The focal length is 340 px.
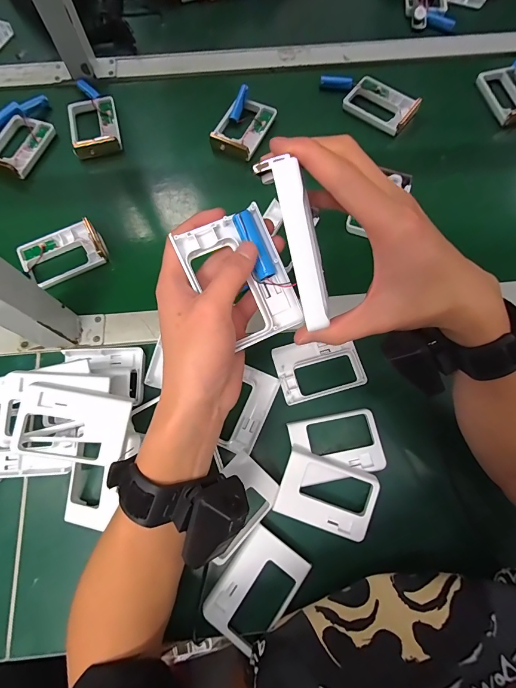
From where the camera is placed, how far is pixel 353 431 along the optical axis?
14.87 inches

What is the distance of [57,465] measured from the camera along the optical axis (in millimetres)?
347

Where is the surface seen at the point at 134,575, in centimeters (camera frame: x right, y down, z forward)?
(-8.9, 16.6, 24.4)

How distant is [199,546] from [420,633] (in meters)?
0.166

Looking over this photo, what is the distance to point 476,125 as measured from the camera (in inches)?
21.48

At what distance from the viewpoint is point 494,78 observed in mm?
548

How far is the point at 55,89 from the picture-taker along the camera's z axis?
1.753 ft

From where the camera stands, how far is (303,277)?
189 millimetres

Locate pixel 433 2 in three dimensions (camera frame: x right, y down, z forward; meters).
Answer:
(0.310, -0.604, 0.602)

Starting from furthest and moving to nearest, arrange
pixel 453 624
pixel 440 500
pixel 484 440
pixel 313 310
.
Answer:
pixel 440 500 > pixel 484 440 > pixel 453 624 > pixel 313 310

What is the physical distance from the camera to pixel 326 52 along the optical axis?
56.5cm

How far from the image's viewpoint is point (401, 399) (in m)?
0.368

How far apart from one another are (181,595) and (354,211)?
35.5cm

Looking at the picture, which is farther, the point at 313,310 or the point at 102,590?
the point at 102,590

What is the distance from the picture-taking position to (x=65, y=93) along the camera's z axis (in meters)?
0.530

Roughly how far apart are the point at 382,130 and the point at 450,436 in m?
0.446

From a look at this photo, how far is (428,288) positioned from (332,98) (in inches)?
19.04

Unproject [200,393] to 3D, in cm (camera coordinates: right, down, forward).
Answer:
(-3.5, 3.0, 20.9)

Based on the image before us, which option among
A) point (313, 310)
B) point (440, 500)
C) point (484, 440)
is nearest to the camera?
point (313, 310)

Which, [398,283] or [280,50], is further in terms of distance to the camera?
[280,50]

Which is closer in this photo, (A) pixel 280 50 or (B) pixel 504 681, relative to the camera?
(B) pixel 504 681

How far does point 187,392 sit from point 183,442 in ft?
0.120

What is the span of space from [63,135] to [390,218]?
549 mm
